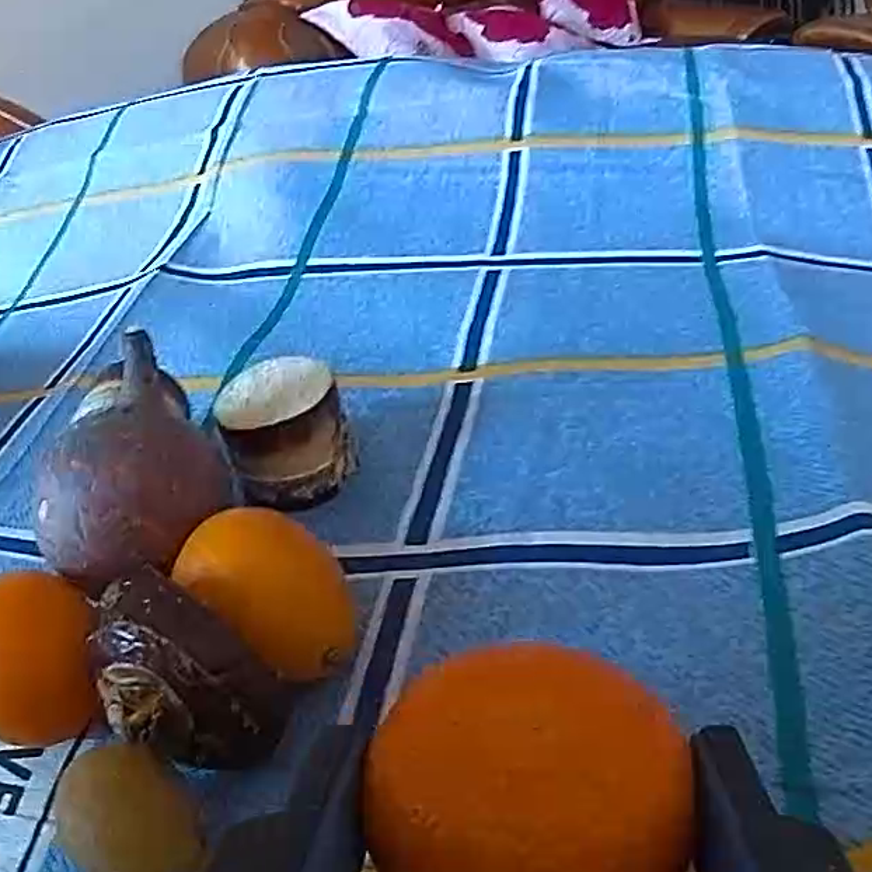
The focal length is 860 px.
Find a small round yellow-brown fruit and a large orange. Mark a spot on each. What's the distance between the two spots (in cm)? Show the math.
Small round yellow-brown fruit: pixel (258, 567), depth ≈ 15.6 cm
Large orange: pixel (523, 775), depth ≈ 10.0 cm
Gap across the image ≈ 5.4 cm
Depth gap = 15.6 − 10.0 = 5.6 cm
Total distance = √(gap across the image² + depth gap²) = √(5.4² + 5.6²) = 7.8 cm
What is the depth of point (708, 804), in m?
0.10
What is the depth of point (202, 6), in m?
2.15
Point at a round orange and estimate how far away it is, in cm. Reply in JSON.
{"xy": [24, 687], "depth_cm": 14.5}
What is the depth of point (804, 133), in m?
0.33
